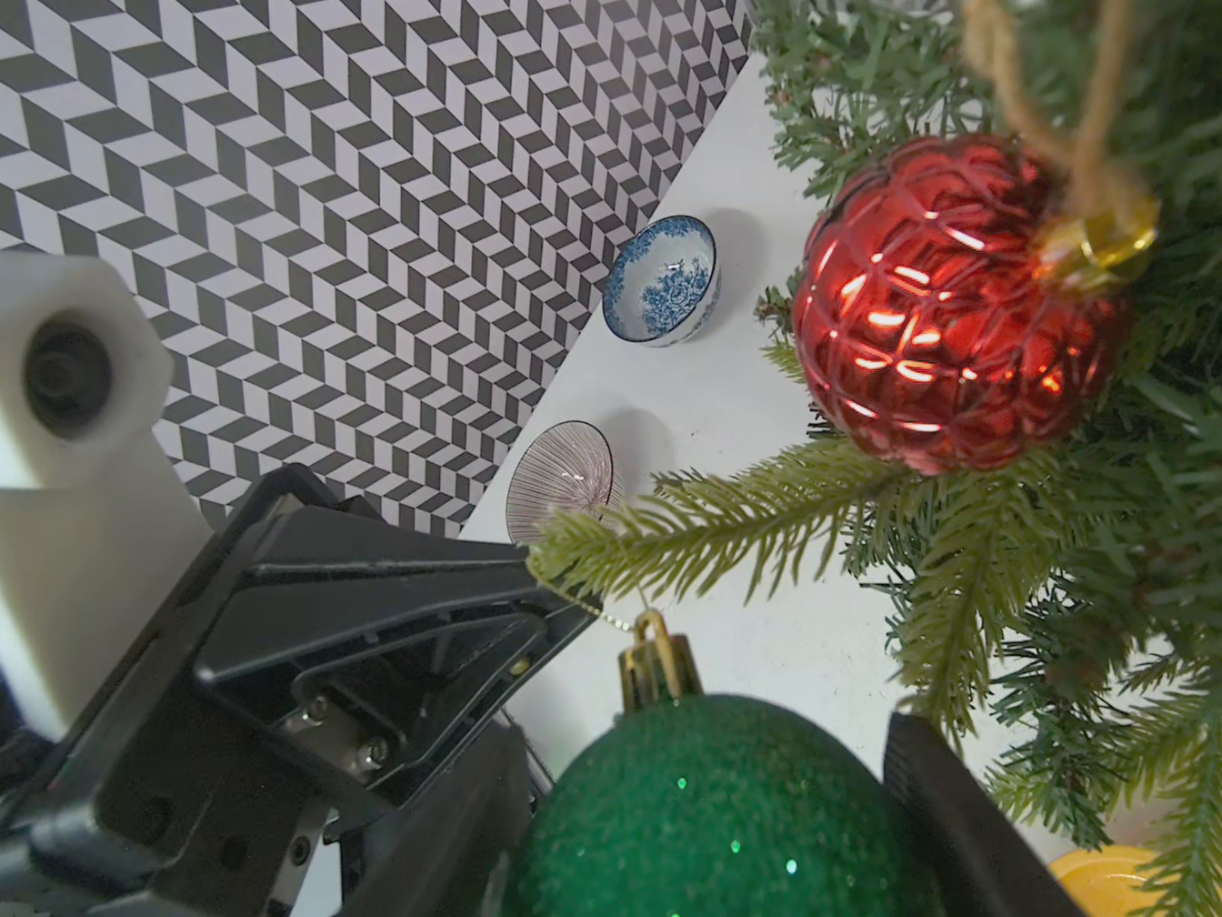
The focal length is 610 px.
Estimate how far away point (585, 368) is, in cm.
64.6
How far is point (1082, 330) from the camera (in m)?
0.095
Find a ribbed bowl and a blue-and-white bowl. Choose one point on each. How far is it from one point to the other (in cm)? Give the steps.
Ribbed bowl: at (561, 480), depth: about 58.3 cm
Blue-and-white bowl: at (662, 282), depth: about 63.3 cm
Difference in the image plane: about 21.0 cm
Depth difference = 63.3 - 58.3 = 5.0 cm
Total distance = sqrt(difference in the image plane^2 + depth difference^2) = sqrt(21.0^2 + 5.0^2) = 21.6 cm
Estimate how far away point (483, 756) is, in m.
0.085
